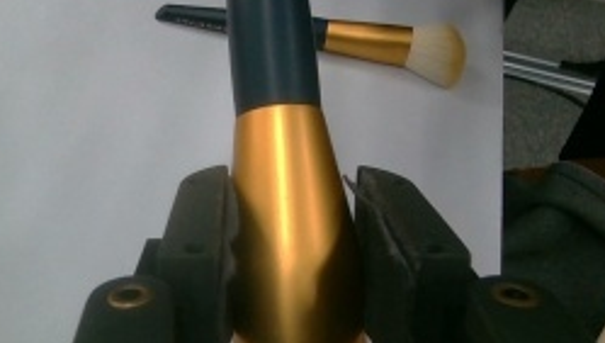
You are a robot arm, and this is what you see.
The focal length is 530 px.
The distance separating the ferrule at pixel (292, 215) and the spot at (278, 249) is roughly 6 mm.
Between the spot at (562, 32) and the ferrule at pixel (292, 215), the one lying at greater depth is the spot at (562, 32).
Measured from the camera, the spot at (530, 293) is 70 mm away.
The depth at the spot at (278, 249) is 82 mm.
Looking through the camera, the spot at (535, 271) is about 310 mm away.
